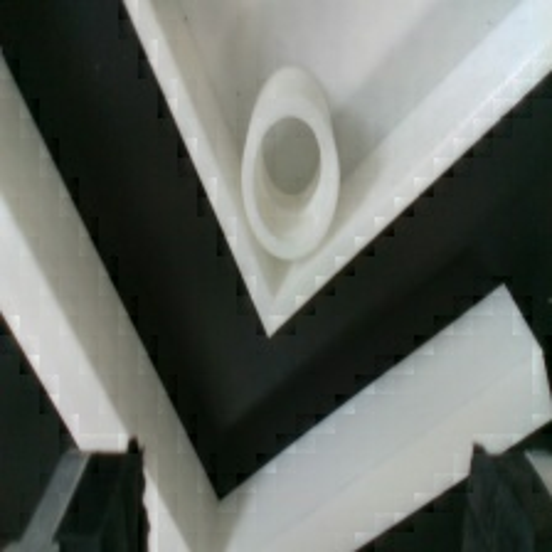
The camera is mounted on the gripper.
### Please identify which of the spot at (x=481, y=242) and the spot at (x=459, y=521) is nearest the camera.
the spot at (x=481, y=242)

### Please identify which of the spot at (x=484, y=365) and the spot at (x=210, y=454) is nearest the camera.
the spot at (x=484, y=365)

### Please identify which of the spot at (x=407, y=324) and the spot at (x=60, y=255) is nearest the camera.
the spot at (x=60, y=255)

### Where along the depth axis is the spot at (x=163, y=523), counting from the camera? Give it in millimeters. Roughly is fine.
roughly 168 mm

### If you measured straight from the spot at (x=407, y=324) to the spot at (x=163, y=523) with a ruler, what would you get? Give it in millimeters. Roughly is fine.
roughly 116 mm

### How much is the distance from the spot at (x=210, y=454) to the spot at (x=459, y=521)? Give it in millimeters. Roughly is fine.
roughly 130 mm

